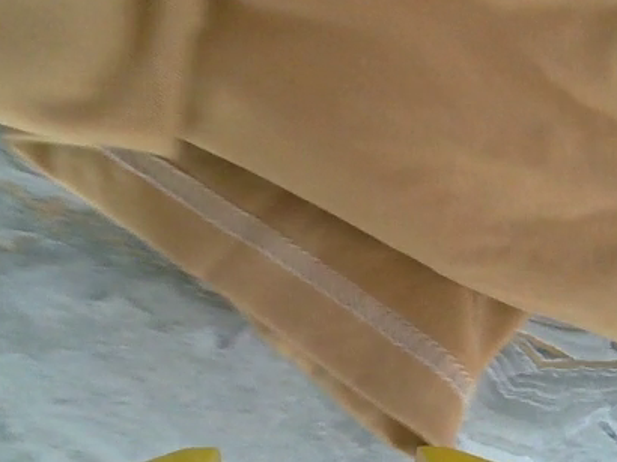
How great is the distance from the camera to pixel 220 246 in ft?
0.457

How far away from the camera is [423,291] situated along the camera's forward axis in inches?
5.57

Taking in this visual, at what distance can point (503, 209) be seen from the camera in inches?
5.40

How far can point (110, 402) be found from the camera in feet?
0.462

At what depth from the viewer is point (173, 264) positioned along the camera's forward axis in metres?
0.142

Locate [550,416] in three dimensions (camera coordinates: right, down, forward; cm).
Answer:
(6.8, 5.2, 16.4)

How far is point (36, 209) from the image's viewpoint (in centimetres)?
13.5

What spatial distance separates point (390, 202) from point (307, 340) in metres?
0.038

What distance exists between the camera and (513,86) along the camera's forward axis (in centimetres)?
13.8

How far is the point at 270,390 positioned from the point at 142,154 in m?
0.066

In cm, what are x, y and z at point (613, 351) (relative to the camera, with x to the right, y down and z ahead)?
(8.7, 3.4, 16.6)

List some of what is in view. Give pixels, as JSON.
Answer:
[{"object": "t-shirt", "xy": [423, 92]}]

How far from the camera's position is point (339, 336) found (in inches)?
5.46

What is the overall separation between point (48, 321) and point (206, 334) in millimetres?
37

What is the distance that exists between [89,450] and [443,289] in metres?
0.094
